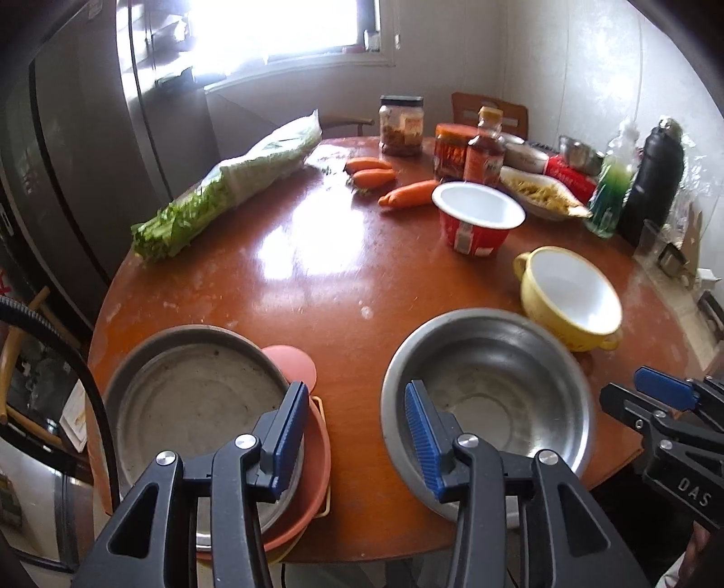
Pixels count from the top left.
### hey which is further back, the spot at x=317, y=457 or the small pink lid at x=292, y=364
small pink lid

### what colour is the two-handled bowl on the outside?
yellow

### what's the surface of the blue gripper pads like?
ridged

### If you stretched a string from the small pink lid at x=292, y=364 straight to the spot at x=317, y=457, how long would it be (inches)? Just the number.
2.5

### i need the depth for the round wooden table at x=281, y=281
Report lengths in inches. Just the number.
10.9

### Measure how far the spot at x=294, y=133 and the round wooden table at x=281, y=281 are from each other. Report lengths in inches. Just the number.
14.5

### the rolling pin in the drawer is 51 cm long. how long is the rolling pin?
the rolling pin is 51 cm long.

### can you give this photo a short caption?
robot grippers over a kitchen table with veggies and bowls

